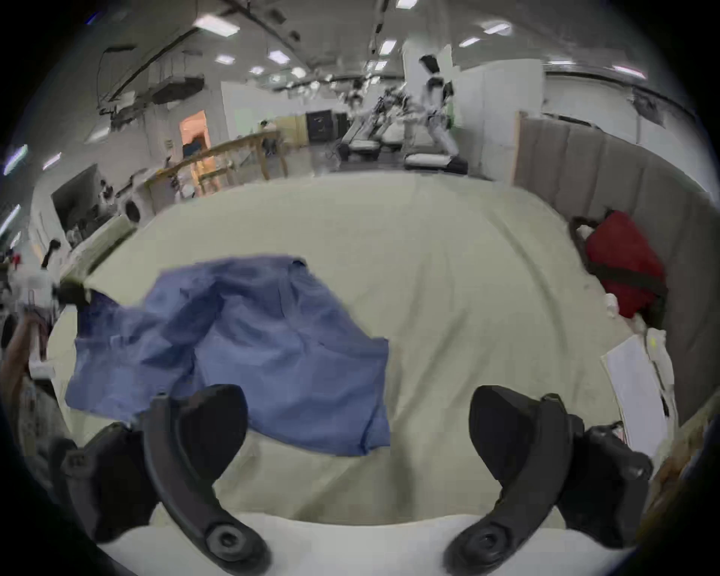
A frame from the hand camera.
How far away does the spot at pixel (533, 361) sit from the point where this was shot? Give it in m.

0.177 metres

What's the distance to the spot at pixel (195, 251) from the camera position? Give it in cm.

40.4 centimetres

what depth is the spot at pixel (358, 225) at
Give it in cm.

41.1 centimetres

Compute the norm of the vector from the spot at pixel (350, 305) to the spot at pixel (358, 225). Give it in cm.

21.1 centimetres

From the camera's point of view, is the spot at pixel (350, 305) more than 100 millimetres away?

yes

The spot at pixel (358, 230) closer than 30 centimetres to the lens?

no

